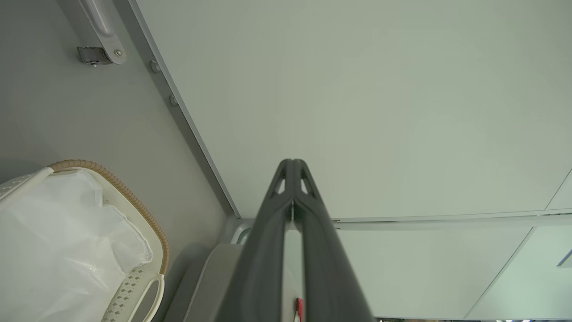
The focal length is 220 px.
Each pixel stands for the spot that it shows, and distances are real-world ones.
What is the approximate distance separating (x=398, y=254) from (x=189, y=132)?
959mm

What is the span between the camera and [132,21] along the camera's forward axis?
0.544 meters

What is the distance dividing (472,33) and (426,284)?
1076 mm

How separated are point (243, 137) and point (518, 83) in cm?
69.2

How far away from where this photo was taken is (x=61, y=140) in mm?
389

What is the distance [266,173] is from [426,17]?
1.912 ft

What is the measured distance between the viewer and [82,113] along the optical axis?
42.8 centimetres

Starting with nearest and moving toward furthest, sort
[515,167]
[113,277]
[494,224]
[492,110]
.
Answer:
[113,277] < [492,110] < [515,167] < [494,224]

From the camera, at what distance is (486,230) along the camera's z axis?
747mm

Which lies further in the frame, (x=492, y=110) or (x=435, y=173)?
(x=435, y=173)

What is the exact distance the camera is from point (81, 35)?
43.2 cm

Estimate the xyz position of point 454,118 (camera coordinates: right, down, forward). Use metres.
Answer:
(0.418, -0.089, 0.532)

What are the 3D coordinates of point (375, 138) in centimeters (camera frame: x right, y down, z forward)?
(24.9, -4.4, 60.9)

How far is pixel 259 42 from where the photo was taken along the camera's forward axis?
505mm

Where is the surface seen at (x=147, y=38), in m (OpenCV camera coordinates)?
(-0.347, -0.290, 0.530)

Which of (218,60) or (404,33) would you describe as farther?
(218,60)

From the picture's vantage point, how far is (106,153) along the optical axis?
471 mm

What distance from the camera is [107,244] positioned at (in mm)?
400

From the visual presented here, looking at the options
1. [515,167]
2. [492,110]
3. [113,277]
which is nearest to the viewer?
[113,277]

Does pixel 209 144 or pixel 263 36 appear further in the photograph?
pixel 209 144

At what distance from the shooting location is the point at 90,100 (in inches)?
17.53

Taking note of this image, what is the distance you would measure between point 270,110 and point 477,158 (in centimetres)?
58.5

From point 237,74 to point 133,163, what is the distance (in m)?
0.344
